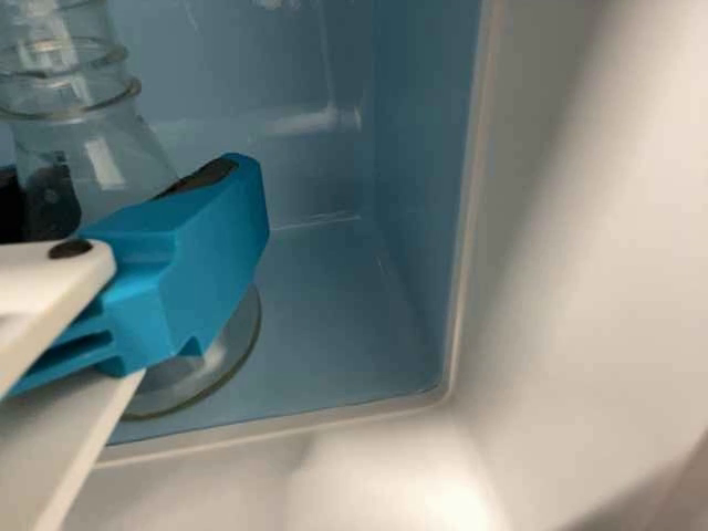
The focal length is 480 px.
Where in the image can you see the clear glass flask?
(77, 133)

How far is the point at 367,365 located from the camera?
18.6cm

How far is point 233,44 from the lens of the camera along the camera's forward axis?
0.21 meters

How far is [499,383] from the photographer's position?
5.06 inches

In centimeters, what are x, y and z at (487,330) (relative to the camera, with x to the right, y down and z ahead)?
(3.7, 1.7, 13.1)

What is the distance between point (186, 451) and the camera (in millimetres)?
165

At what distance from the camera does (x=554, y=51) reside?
3.32 inches

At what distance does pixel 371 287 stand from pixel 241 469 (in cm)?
9.4

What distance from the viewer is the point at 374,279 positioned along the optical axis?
0.22 metres

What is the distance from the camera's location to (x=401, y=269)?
212 mm

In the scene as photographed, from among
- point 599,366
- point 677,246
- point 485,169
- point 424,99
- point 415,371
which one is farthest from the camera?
point 415,371

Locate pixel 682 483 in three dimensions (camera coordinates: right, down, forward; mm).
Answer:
(51, 33, 74)

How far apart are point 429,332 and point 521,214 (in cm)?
8.3

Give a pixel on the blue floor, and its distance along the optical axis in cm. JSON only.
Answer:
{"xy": [333, 321], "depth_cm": 20.5}

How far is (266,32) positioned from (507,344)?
16.5cm

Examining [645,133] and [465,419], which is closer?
[645,133]

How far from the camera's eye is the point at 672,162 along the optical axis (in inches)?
2.47

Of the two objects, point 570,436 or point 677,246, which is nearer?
point 677,246

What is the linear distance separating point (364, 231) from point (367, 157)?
0.04m
